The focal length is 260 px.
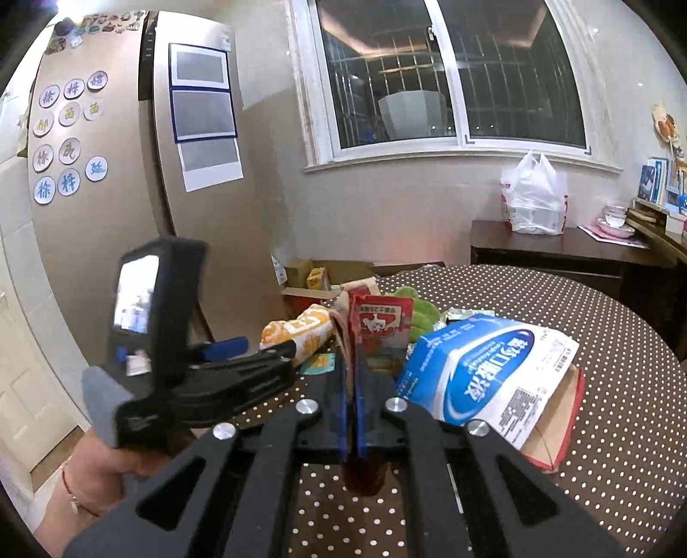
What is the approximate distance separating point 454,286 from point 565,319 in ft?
0.594

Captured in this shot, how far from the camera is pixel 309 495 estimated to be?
0.139 metres

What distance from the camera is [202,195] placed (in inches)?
30.28

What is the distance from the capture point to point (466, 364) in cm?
16.0

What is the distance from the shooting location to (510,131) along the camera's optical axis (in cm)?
85.1

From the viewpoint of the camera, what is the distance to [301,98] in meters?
1.081

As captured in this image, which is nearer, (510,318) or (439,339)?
(439,339)

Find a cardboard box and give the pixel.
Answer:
(558, 420)

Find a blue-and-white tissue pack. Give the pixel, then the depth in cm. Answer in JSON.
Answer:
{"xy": [485, 374], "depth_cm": 14.8}

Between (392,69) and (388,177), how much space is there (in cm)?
60.4

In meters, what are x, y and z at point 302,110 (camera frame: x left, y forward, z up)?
(0.216, 1.111, 0.890)

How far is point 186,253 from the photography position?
117 mm

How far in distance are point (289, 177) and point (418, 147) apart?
69.3 cm

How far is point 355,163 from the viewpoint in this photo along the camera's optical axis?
1149 millimetres

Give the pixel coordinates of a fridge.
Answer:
(107, 205)

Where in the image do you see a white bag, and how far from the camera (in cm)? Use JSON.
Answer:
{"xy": [533, 198], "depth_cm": 71.0}

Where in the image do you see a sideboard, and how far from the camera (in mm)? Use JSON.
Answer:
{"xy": [549, 253], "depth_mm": 601}

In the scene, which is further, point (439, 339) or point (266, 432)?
point (439, 339)

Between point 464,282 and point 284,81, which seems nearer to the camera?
point 464,282

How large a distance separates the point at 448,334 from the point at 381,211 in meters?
1.085

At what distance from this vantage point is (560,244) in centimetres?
64.0

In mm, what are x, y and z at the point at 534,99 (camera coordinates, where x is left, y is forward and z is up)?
(-843, 714, 835)
